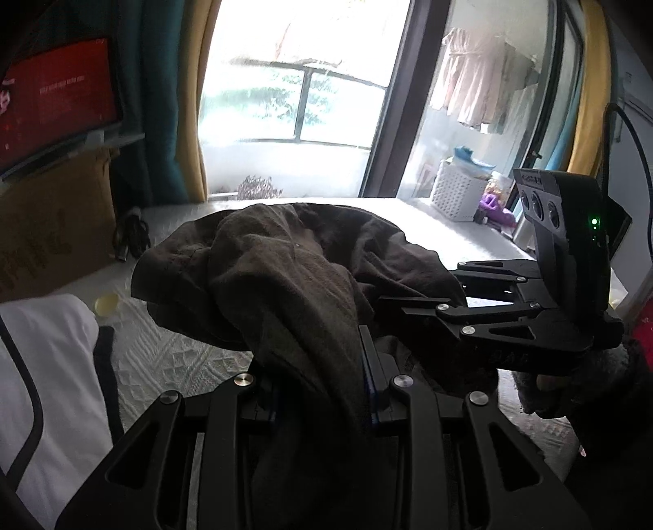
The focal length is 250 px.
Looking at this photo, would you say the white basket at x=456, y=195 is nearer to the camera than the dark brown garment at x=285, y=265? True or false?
false
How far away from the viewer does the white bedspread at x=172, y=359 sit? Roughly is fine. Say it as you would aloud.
seventeen centimetres
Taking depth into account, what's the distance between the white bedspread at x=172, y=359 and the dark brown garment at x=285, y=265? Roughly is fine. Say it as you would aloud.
fifteen centimetres
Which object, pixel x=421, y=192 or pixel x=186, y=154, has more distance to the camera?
pixel x=421, y=192
